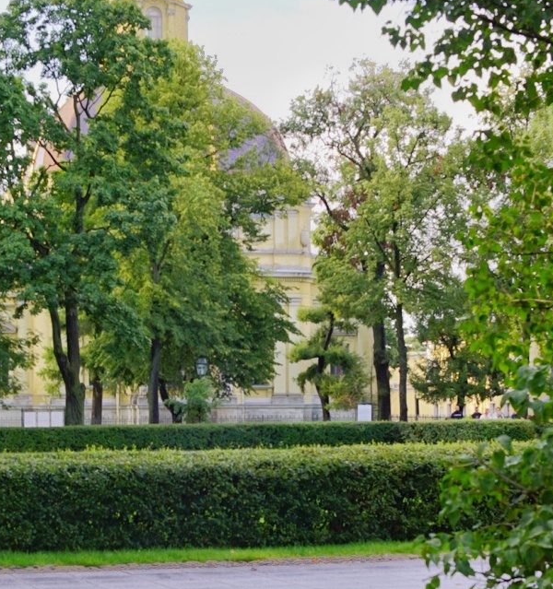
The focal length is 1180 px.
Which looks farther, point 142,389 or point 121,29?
point 142,389

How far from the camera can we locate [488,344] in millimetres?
4460

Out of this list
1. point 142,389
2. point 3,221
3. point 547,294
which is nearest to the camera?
point 547,294

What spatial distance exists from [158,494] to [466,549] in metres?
10.6

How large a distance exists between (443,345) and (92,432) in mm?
22786

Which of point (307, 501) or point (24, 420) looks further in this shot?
point (24, 420)

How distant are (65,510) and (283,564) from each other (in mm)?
2579

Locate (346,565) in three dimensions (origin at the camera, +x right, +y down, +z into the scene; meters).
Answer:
(0.73, 2.87, 12.64)

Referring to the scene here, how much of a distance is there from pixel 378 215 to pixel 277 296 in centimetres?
733

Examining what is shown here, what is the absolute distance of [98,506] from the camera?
529 inches

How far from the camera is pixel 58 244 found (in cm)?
2924

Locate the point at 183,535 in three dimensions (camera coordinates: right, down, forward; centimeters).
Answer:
(-108, 282, 1378)

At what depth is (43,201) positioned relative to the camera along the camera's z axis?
29077 millimetres

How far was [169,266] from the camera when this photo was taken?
34.5 metres

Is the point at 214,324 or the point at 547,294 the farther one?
the point at 214,324

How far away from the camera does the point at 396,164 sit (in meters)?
38.3

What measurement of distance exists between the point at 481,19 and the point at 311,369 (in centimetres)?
4456

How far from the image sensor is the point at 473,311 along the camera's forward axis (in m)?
4.58

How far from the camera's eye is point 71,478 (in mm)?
13377

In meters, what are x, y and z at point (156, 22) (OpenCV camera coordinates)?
(-6.56, -14.87, 63.65)

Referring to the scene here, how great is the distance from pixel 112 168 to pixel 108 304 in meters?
3.51

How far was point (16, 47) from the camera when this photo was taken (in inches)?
1168

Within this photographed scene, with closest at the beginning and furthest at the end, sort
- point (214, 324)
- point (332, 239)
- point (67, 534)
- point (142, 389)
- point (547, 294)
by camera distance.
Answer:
point (547, 294) → point (67, 534) → point (214, 324) → point (332, 239) → point (142, 389)
